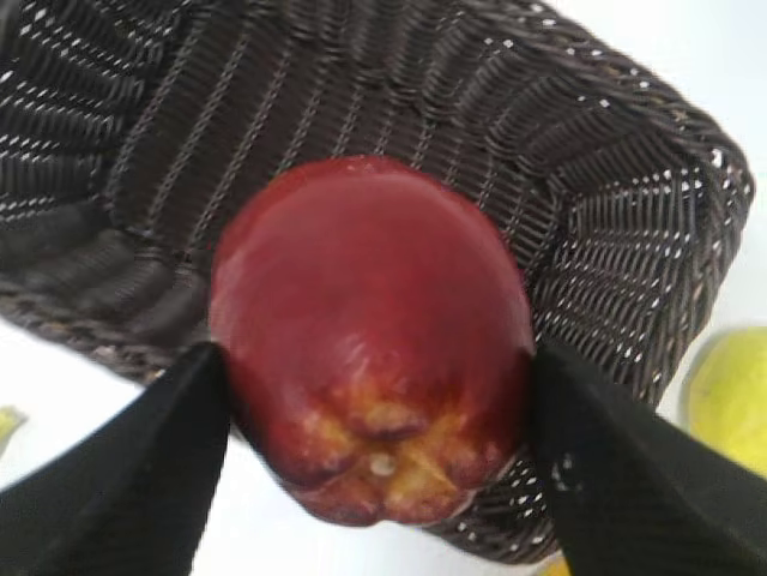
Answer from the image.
### How wide should I open the fingers to get around the apple located at (372, 324)? Round it.
6 cm

